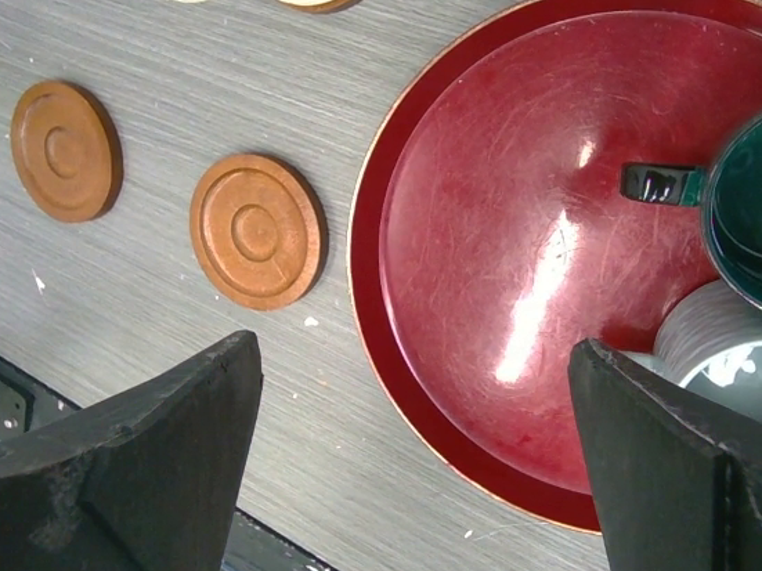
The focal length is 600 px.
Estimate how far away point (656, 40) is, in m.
0.301
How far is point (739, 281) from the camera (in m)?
0.240
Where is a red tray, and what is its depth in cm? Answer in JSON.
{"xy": [512, 261], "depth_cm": 35.9}
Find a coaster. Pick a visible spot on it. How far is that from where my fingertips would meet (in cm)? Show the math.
Where the fingertips would meet: pixel (413, 348), depth ≈ 14.9 cm
Coaster: pixel (255, 213), depth ≈ 41.3 cm
Forward = object depth − fingertip depth = 41.3 − 14.9 = 26.4 cm
Right of the fingertips ≈ -11.5 cm
Down from the fingertips ≈ -6.1 cm
Total distance = √(forward² + right² + down²) = √(26.4² + (-11.5)² + (-6.1)²) = 29.4 cm
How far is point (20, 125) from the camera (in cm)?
47.3
